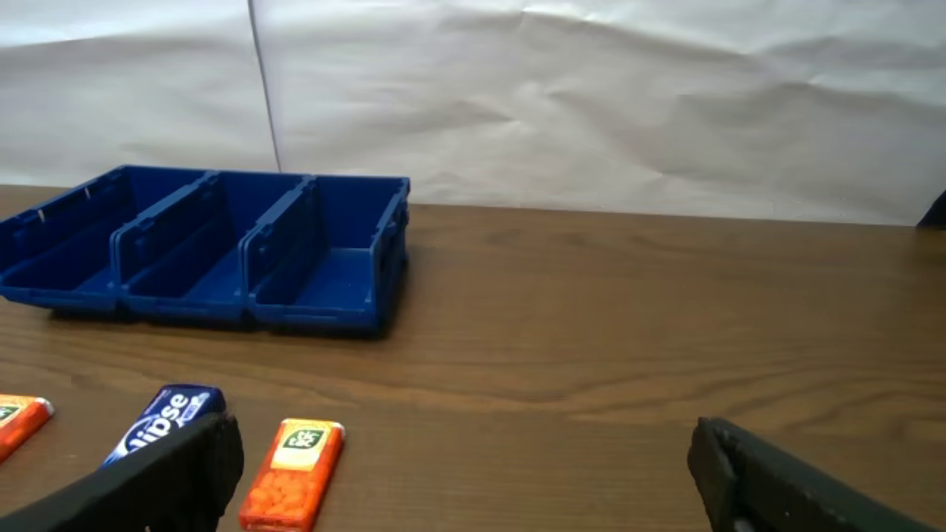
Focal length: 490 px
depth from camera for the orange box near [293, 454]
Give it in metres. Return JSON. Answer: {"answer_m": 0.268}
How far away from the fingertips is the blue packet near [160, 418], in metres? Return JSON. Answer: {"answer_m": 0.256}
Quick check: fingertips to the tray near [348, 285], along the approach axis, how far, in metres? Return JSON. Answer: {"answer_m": 0.313}
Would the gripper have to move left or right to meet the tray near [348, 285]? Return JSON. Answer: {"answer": "left"}
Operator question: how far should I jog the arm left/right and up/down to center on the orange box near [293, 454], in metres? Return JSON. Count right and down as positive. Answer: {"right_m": -0.101, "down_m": 0.143}
